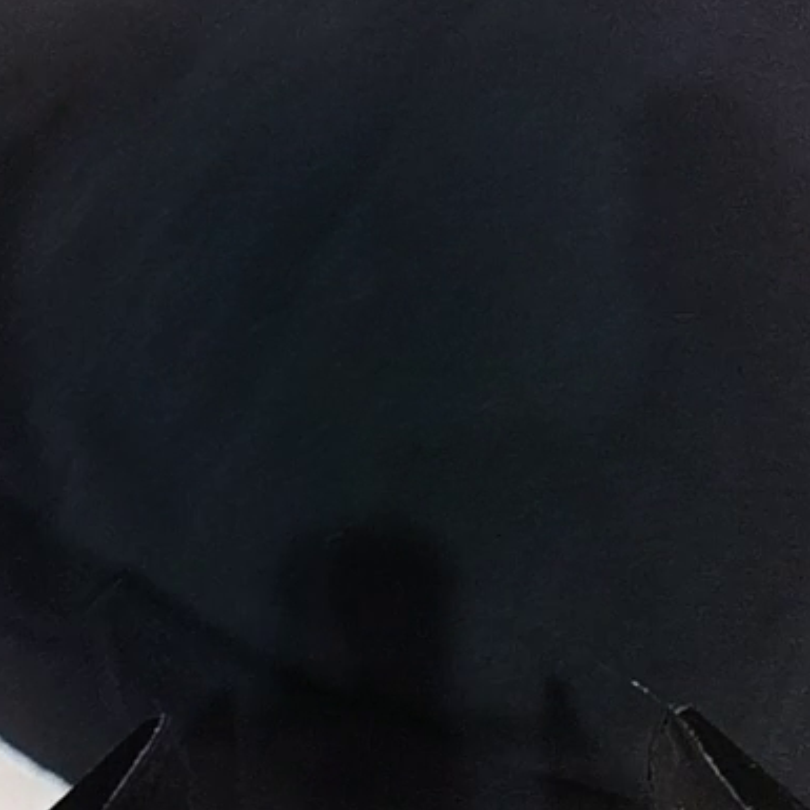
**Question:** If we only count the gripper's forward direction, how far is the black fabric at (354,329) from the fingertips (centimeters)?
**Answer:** The black fabric at (354,329): 9.8 centimeters.

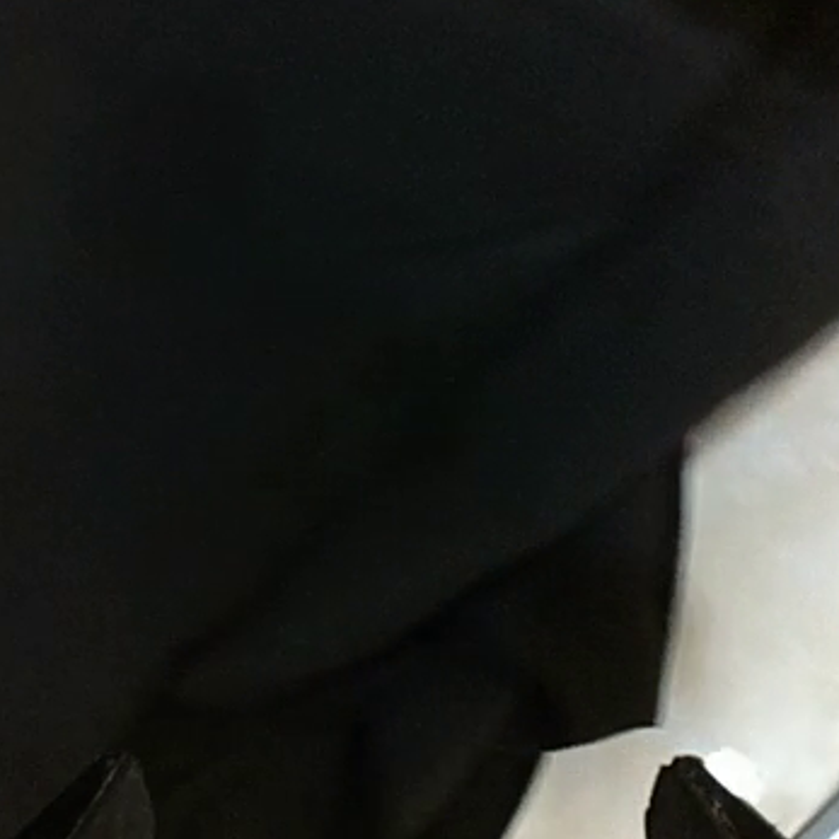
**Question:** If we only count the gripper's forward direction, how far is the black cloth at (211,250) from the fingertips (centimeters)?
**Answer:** The black cloth at (211,250): 14.0 centimeters.

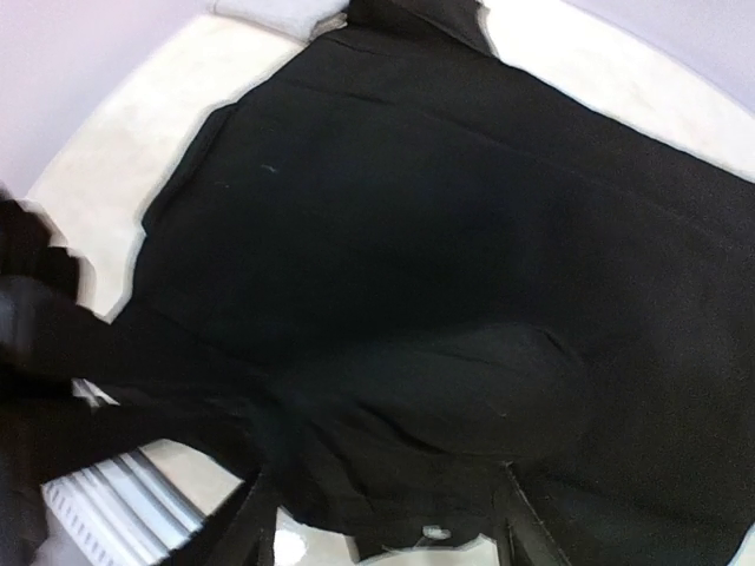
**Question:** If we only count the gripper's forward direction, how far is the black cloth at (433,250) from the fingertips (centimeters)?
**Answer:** The black cloth at (433,250): 22.9 centimeters.

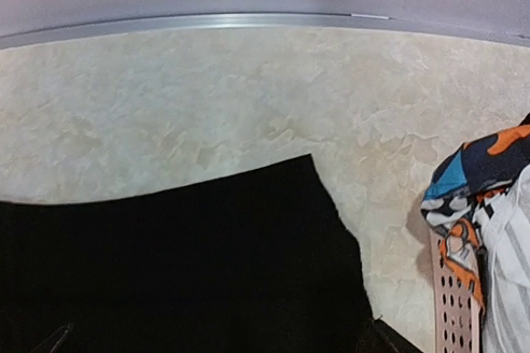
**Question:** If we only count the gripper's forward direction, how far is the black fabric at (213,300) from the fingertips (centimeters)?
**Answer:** The black fabric at (213,300): 14.8 centimeters.

